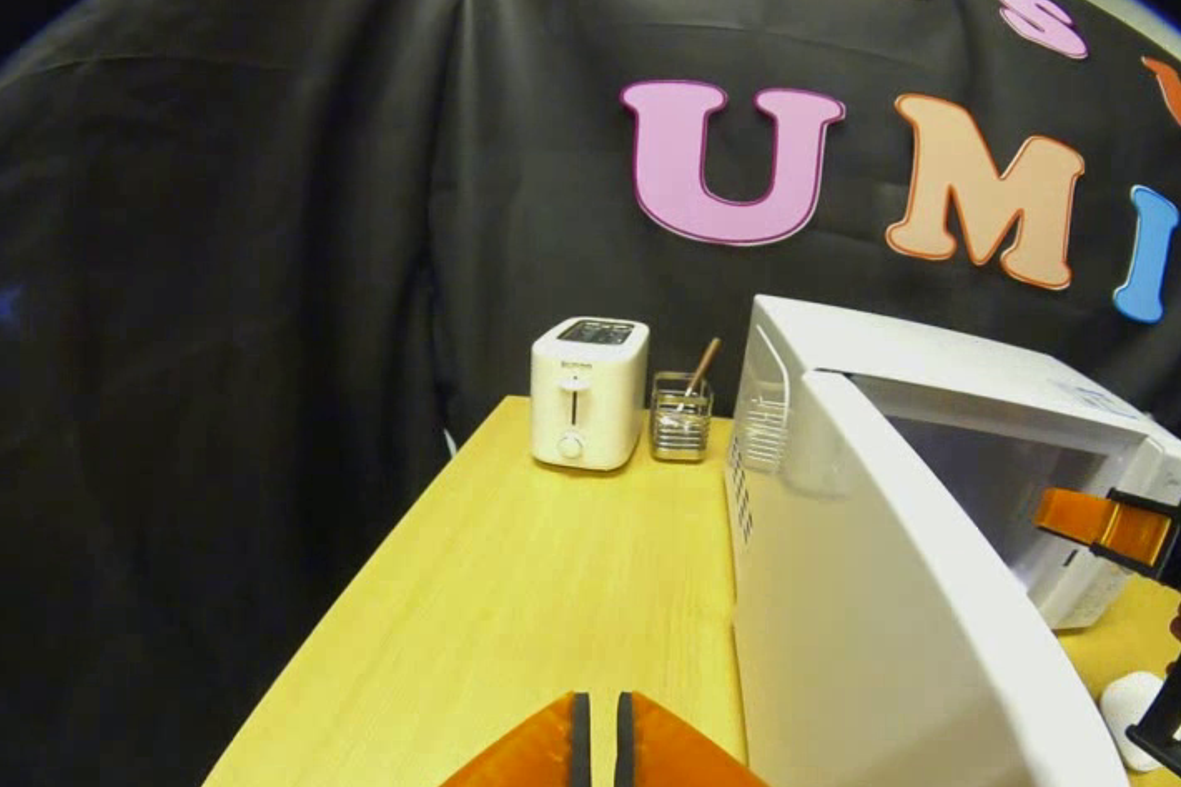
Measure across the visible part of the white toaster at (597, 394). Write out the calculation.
Actual size ≈ 13.0 cm
Opposite edges: (530, 387), (643, 400)
Size in the image = √((643 − 530)² + (400 − 387)²) = 114 px
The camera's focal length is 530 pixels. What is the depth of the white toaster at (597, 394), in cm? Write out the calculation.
Depth = focal length × actual size / size in the image = 530 × 13.0 / 114 = 60.4 cm
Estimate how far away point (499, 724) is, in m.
0.316
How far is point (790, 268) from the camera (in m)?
0.696
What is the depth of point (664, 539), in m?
0.523
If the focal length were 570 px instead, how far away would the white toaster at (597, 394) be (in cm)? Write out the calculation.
Depth = focal length × actual size / size in the image = 570 × 13.0 / 114 = 65.0 cm
